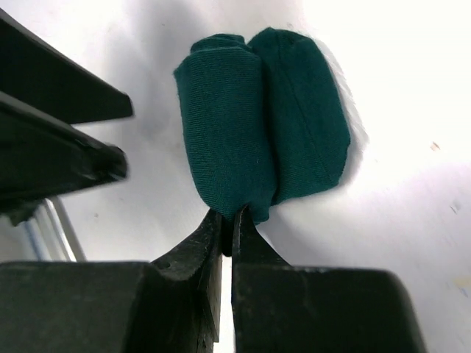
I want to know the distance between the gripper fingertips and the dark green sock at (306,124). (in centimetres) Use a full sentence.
The dark green sock at (306,124) is located 5.7 cm from the end effector's fingertips.
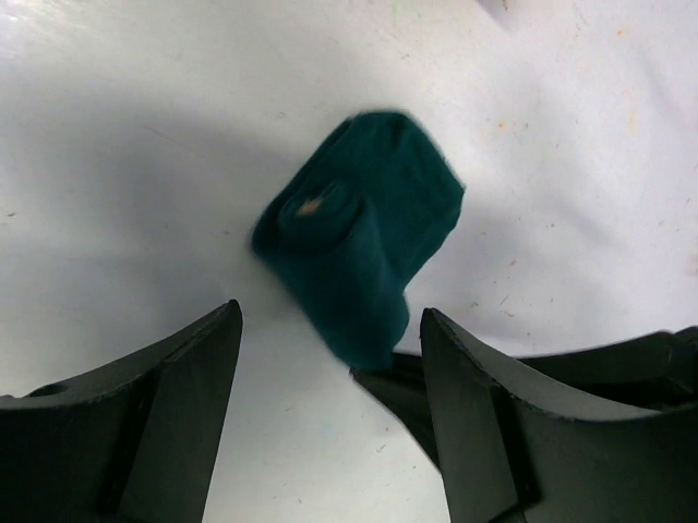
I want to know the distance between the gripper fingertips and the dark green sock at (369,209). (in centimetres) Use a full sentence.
The dark green sock at (369,209) is located 4.9 cm from the end effector's fingertips.
